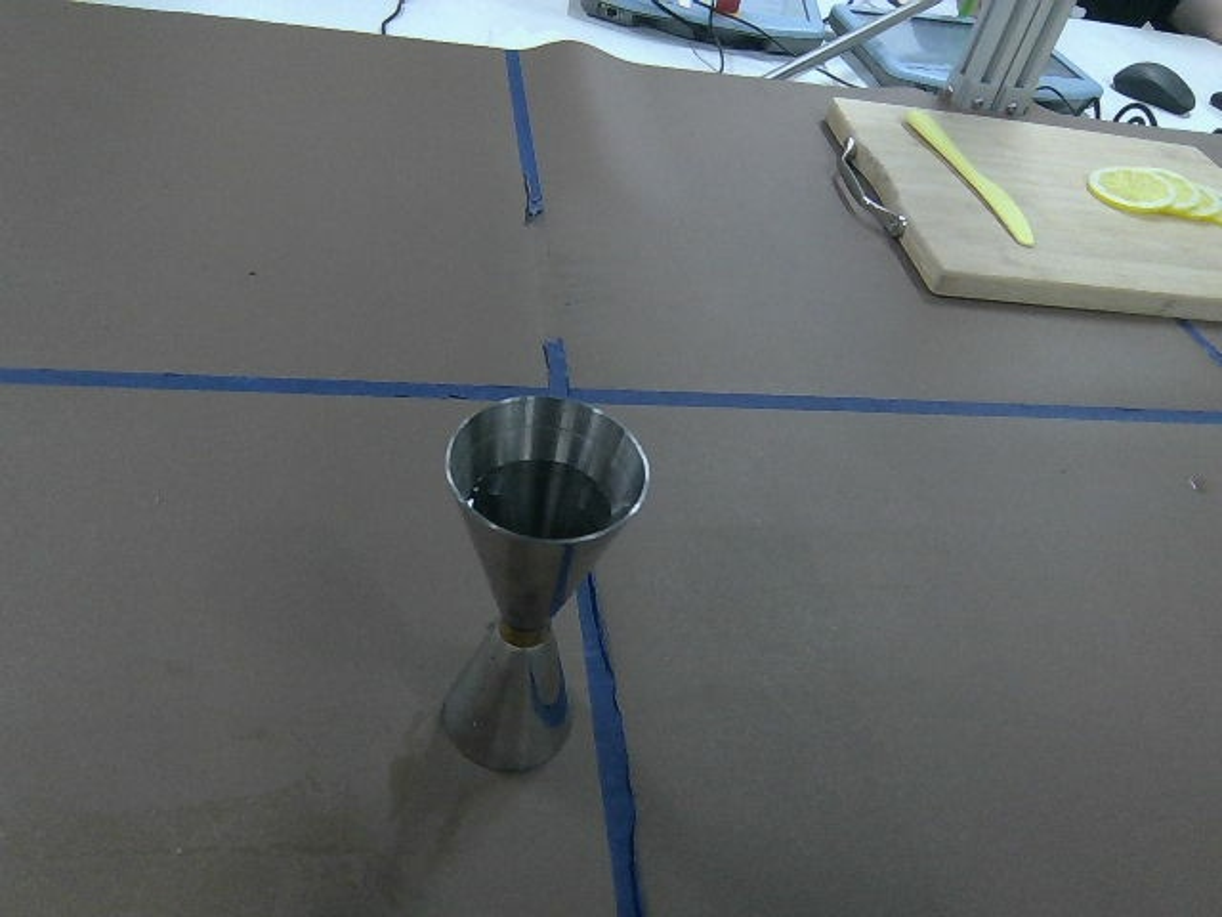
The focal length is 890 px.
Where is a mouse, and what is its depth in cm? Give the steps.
Position in the image: (1148, 81)
Opposite edges: (1120, 71), (1193, 98)
Size in the image = √((1193 - 1120)² + (98 - 71)²) = 78 px
True size ≈ 10.0 cm
Distance = focal length · true size / size in the image = 890 · 10.0 / 78 = 114.1 cm
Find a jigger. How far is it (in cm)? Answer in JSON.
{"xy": [545, 472], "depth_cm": 22.8}
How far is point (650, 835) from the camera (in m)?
0.268
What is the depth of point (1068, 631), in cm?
35.4
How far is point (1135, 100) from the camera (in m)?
1.178
